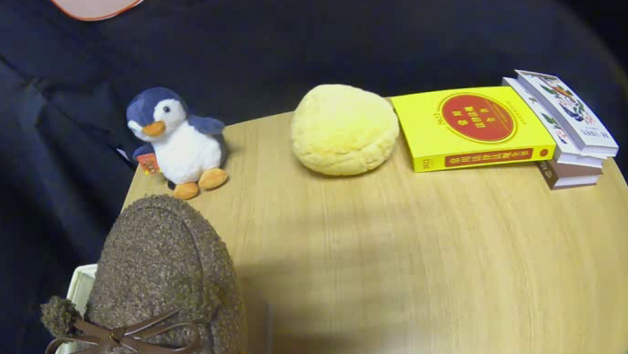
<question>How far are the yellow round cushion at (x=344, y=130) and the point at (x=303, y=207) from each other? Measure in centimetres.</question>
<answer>15.0 centimetres.</answer>
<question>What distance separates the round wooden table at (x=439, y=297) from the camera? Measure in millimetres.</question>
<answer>329 millimetres.</answer>
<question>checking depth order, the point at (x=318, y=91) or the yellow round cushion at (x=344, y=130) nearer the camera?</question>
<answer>The yellow round cushion at (x=344, y=130).</answer>
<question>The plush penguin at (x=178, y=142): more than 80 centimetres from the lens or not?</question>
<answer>No.</answer>
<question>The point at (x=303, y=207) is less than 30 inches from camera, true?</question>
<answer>Yes.</answer>
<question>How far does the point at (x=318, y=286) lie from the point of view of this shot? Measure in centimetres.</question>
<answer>37.1 centimetres.</answer>
